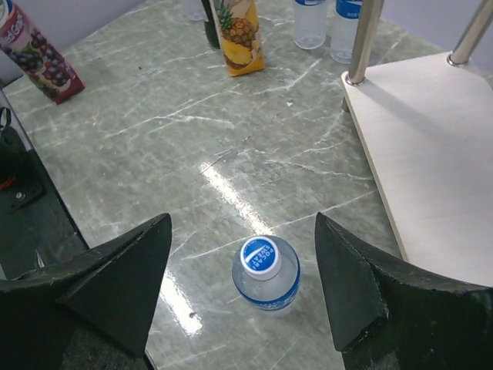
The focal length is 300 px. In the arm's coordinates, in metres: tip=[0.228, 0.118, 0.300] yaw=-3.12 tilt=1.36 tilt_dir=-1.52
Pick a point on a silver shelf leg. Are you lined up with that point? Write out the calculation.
Silver shelf leg: at (358, 77)
Where the gripper would land, going straight down: (261, 261)
Offset right in the image ~ 0.137 m
Offset up in the image ~ 0.302 m
Image right, in the arm's axes = (cos(yaw), sin(yaw)) = (cos(-3.12), sin(-3.12)) = (-1.000, -0.022)
Image up, in the arm's axes = (-sin(yaw), cos(yaw)) = (0.022, -1.000)
Move = offset right * image right + offset up * image up = 0.137 * (-1.000, -0.022) + 0.302 * (0.022, -1.000) = (-0.130, -0.305) m
Target = tip + move = (0.228, 0.118) + (-0.130, -0.305) = (0.098, -0.187) m
Distance to move = sqrt((-0.130)**2 + (-0.305)**2) = 0.332 m
Lined up (within 0.02 m)? 0.332 >= 0.02, so no
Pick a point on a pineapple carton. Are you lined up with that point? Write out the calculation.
Pineapple carton: at (236, 19)
Where the gripper would land, going straight down: (261, 261)
Offset right in the image ~ -0.046 m
Offset up in the image ~ 0.408 m
Image right, in the arm's axes = (cos(yaw), sin(yaw)) = (cos(-3.12), sin(-3.12)) = (-1.000, -0.022)
Image up, in the arm's axes = (-sin(yaw), cos(yaw)) = (0.022, -1.000)
Move = offset right * image right + offset up * image up = -0.046 * (-1.000, -0.022) + 0.408 * (0.022, -1.000) = (0.055, -0.407) m
Target = tip + move = (0.228, 0.118) + (0.055, -0.407) = (0.283, -0.289) m
Distance to move = sqrt(0.055**2 + (-0.407)**2) = 0.411 m
Lined up (within 0.02 m)? 0.411 >= 0.02, so no
